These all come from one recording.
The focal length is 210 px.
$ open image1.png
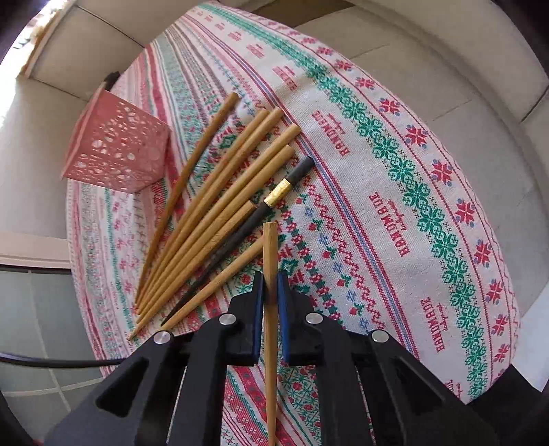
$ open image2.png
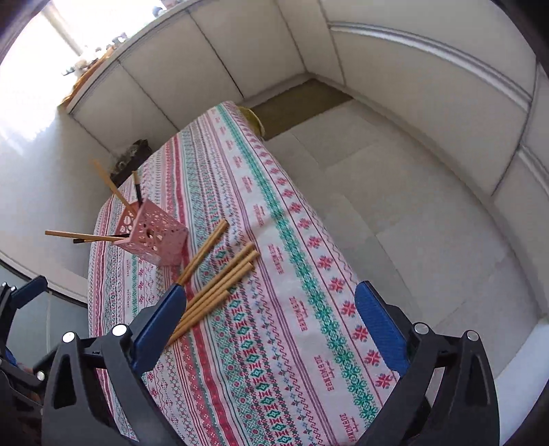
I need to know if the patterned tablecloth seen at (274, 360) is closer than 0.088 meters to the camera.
nope
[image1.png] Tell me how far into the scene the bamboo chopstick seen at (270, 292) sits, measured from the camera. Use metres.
0.112 meters
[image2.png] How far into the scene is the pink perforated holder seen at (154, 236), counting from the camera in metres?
0.272 meters
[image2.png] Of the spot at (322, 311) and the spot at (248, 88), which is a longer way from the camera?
the spot at (248, 88)
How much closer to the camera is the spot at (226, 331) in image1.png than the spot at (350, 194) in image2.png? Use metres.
0.534 meters
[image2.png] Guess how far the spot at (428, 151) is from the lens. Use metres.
0.549 meters
